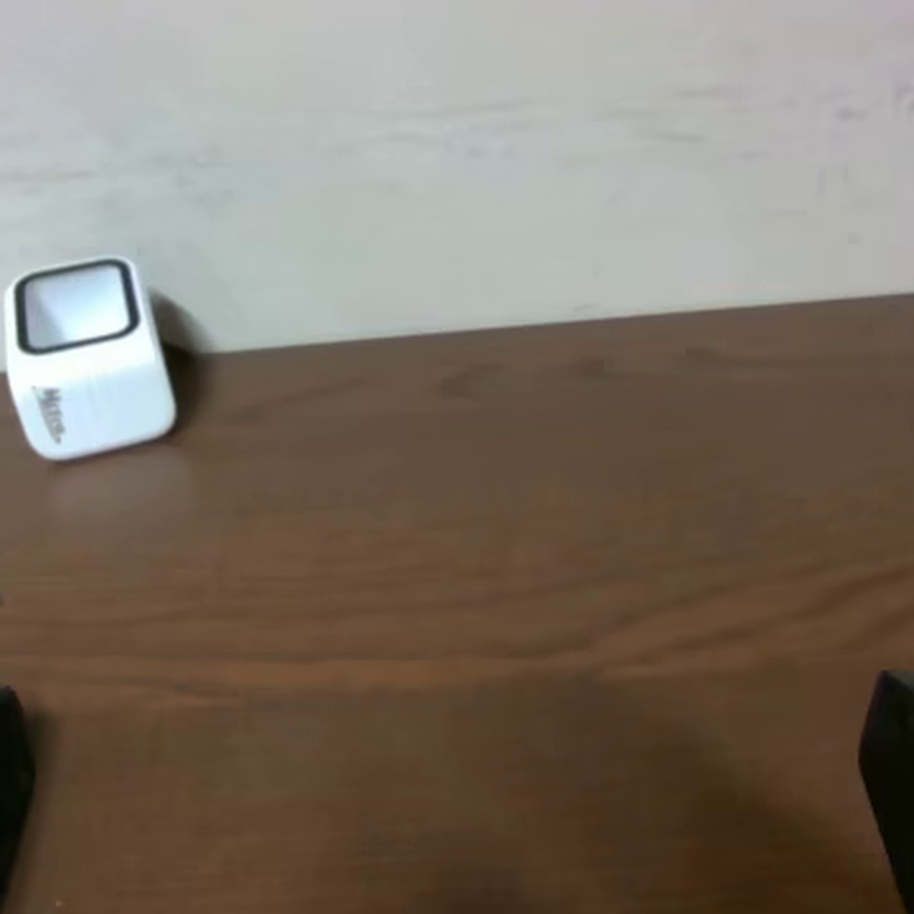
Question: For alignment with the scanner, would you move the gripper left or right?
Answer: left

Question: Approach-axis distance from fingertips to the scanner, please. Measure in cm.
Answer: 37.9

